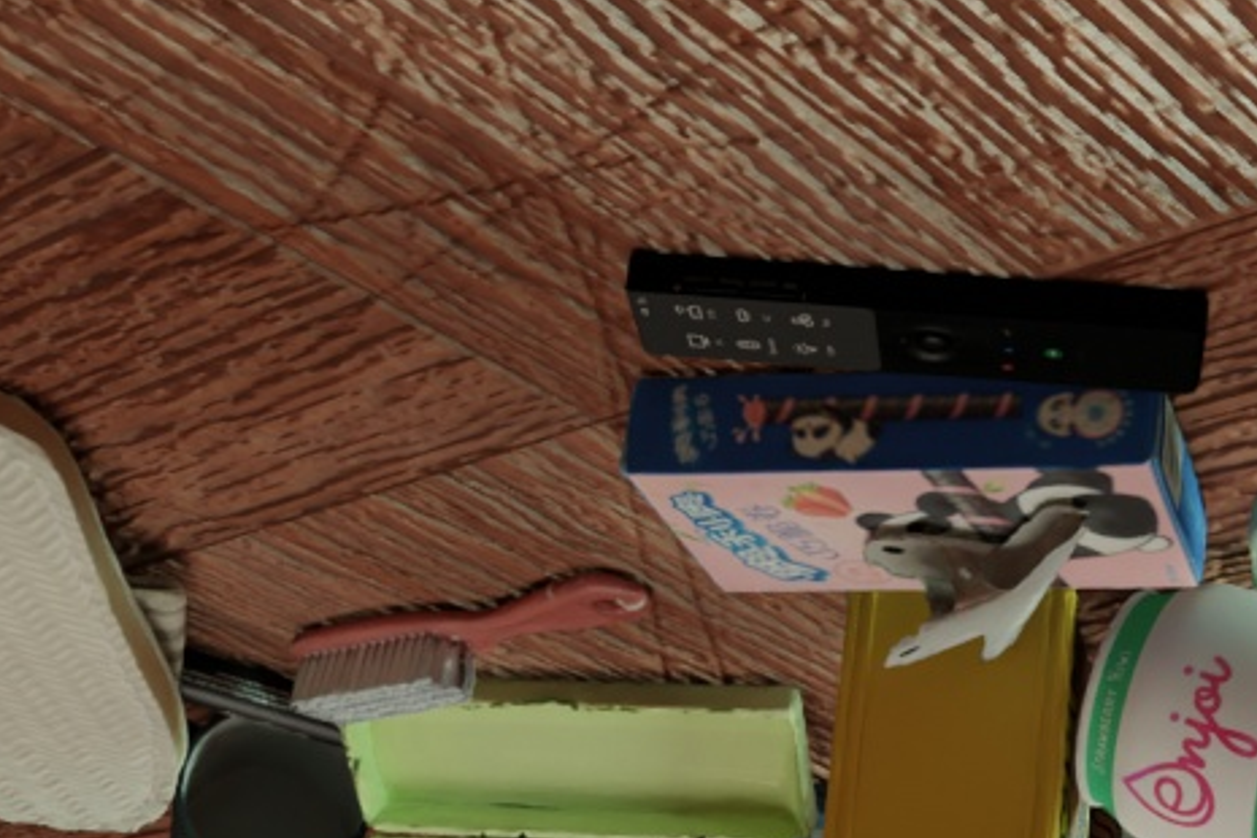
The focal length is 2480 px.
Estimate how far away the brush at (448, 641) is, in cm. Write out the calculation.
Opposite edges: (293, 682), (648, 609)
Actual span across the view ≈ 13.1 cm
Span in pixels = √((648 - 293)² + (682 - 609)²) = 362 px
Depth = focal length · actual span / span in pixels = 2480 · 13.1 / 362 = 89.7 cm
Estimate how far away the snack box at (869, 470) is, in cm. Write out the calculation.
Opposite edges: (629, 481), (1201, 485)
Actual span across the view ≈ 16.6 cm
Span in pixels = √((1201 - 629)² + (485 - 481)²) = 572 px
Depth = focal length · actual span / span in pixels = 2480 · 16.6 / 572 = 72.0 cm
